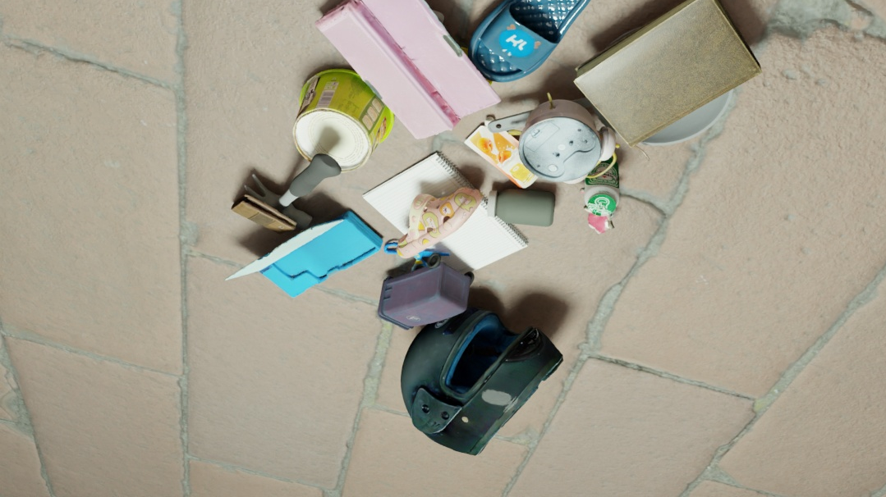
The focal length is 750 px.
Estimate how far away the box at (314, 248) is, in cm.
135.3
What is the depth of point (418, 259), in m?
1.359
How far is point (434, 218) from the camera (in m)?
1.205
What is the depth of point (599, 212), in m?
1.215
